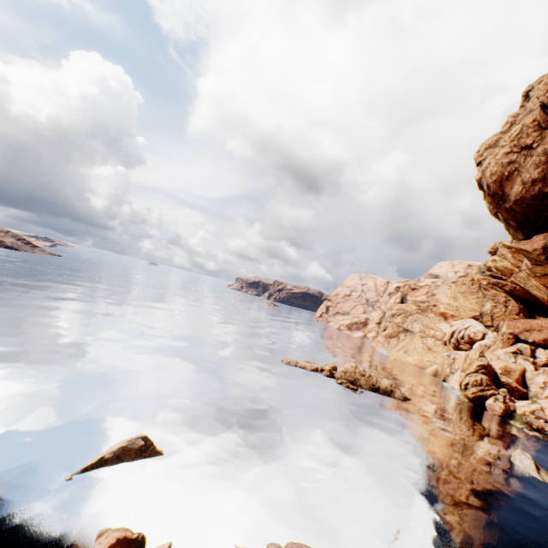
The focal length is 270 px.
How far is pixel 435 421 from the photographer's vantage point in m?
30.7

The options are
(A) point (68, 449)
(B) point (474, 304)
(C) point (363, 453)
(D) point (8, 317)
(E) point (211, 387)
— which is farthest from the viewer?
(B) point (474, 304)

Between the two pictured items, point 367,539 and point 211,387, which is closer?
point 367,539

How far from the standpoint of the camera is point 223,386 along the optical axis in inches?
1028

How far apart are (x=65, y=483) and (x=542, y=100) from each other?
37.8 m

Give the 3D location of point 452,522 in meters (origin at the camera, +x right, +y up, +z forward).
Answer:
(9.95, -13.86, 15.27)

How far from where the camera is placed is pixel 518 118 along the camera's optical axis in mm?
25703

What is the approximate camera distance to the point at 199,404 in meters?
21.5

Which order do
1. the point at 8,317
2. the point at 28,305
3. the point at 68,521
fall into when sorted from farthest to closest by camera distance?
the point at 28,305 > the point at 8,317 > the point at 68,521

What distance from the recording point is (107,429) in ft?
52.3

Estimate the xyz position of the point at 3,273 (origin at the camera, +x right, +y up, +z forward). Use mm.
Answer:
(-53888, 85, 54656)

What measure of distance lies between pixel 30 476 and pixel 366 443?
21049 millimetres

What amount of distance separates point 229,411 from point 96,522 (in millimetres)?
11685

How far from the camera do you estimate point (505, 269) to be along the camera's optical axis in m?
56.3

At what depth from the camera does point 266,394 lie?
26.8m

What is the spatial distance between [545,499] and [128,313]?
52.7 metres

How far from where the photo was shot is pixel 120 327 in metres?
37.2

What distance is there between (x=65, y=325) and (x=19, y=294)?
54.2 ft

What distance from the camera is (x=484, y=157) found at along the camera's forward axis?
2769 cm

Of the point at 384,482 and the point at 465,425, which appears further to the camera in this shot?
the point at 465,425

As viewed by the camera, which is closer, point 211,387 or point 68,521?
point 68,521

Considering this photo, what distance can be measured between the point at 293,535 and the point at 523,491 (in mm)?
20329

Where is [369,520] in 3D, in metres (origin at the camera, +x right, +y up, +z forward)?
(4.88, -12.57, 13.99)
